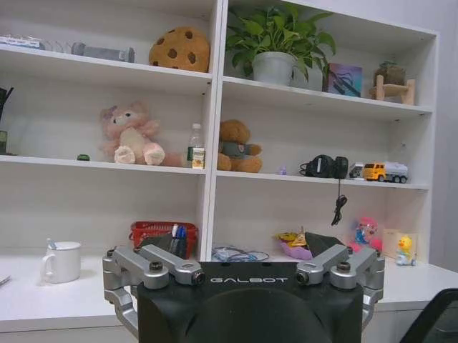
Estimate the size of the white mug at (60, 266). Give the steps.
Physical span ≈ 11.0 cm
Endpoints: (60, 241), (60, 282)
Apparent span = 282 - 241 = 41 px
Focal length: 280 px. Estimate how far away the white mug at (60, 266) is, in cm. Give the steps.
Distance from the camera = focal length · physical span / apparent span = 280 · 11.0 / 41 = 75.1 cm
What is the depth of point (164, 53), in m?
1.065
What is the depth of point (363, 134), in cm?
144.2
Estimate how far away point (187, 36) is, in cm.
108.3
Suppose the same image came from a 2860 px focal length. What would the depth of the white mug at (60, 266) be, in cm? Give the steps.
Distance from the camera = focal length · physical span / apparent span = 2860 · 11.0 / 41 = 767.3 cm
